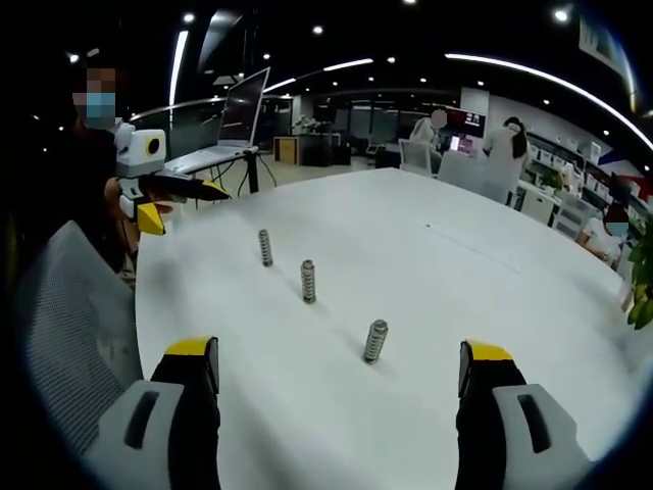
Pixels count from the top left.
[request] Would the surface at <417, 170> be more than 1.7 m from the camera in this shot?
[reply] yes
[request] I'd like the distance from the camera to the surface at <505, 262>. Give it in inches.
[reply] about 14.2 in
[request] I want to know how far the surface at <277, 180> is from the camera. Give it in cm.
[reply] about 368.0 cm
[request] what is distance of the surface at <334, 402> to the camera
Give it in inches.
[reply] about 6.3 in
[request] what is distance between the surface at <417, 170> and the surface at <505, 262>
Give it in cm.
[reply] about 234.6 cm
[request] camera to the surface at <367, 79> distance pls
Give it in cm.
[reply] about 441.2 cm
